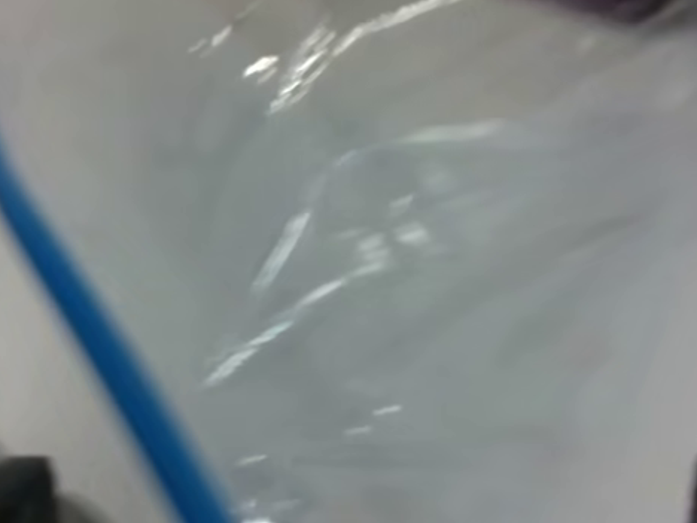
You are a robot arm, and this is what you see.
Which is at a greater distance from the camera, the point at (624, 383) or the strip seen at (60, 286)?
It's the strip seen at (60, 286).
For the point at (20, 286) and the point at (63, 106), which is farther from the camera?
I'd go with the point at (20, 286).
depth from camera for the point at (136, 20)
336 mm, roughly.
